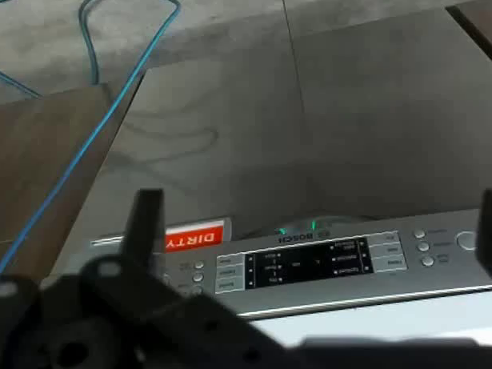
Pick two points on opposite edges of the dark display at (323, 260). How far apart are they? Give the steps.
Physical size ≈ 11.6 cm
Opposite edges: (246, 271), (368, 254)
Size in the image = √((368 − 246)² + (271 − 254)²) = 123 px
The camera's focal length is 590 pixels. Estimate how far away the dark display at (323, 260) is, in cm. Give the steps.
Distance = focal length × physical size ÷ size in the image = 590 × 11.6 ÷ 123 = 55.6 cm
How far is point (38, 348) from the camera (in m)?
0.109
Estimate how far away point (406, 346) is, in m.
0.096
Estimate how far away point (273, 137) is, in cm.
81.5
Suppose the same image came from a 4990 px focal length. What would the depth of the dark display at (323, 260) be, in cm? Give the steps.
Distance = focal length × physical size ÷ size in the image = 4990 × 11.6 ÷ 123 = 470.6 cm
